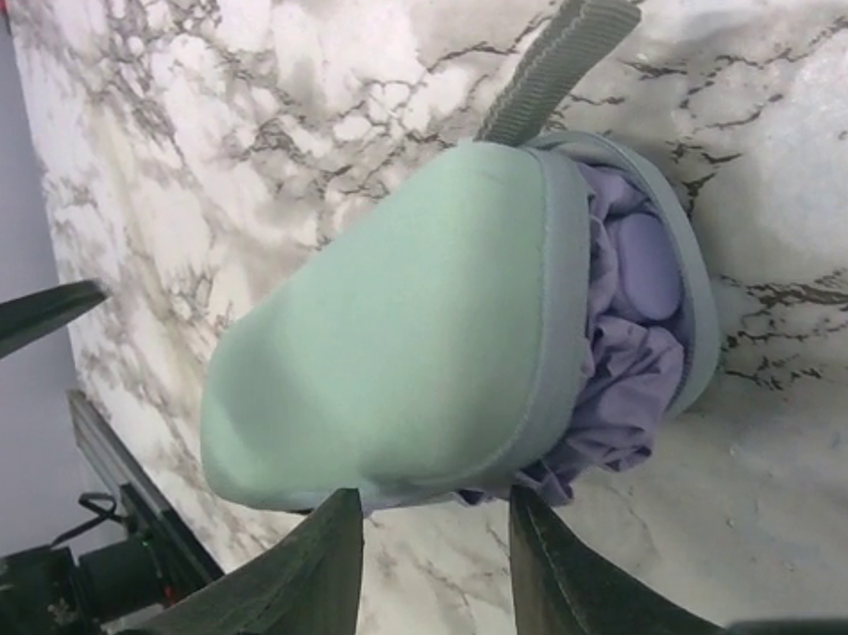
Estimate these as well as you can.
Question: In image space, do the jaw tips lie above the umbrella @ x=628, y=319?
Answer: no

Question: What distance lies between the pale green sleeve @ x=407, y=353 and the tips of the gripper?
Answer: approx. 3.8 centimetres

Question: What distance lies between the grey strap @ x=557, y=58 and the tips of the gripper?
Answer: approx. 9.1 centimetres

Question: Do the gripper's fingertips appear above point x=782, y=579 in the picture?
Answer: yes

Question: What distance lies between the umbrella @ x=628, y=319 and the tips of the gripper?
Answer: approx. 5.5 centimetres

